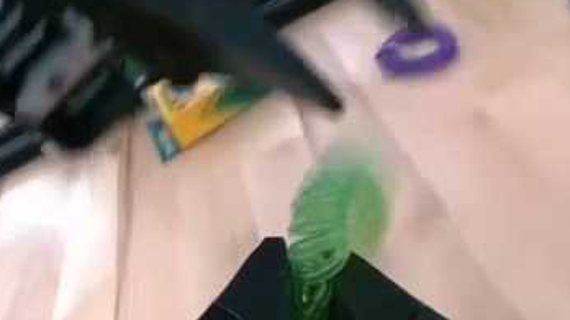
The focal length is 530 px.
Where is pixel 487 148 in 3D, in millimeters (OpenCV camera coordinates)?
(101, -6, 270)

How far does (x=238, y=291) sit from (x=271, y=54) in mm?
60

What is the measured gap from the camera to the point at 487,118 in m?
0.285

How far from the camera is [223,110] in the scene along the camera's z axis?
39.1 centimetres

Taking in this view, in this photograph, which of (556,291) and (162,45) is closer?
(162,45)

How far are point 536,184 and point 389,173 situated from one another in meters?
0.072

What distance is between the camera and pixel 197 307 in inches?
10.63

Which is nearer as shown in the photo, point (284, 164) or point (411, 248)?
point (411, 248)

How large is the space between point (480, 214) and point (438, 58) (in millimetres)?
130

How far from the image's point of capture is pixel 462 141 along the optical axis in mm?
280

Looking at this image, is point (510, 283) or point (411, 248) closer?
point (510, 283)

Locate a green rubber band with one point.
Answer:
(333, 217)

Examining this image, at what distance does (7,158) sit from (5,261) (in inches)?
5.90

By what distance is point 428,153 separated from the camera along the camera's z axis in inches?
11.19

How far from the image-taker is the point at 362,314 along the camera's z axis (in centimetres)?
7.2

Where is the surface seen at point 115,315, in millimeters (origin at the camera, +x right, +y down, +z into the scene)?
(-95, 88, 290)

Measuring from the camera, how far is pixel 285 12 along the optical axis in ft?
1.543

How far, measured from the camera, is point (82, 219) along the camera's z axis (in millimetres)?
381
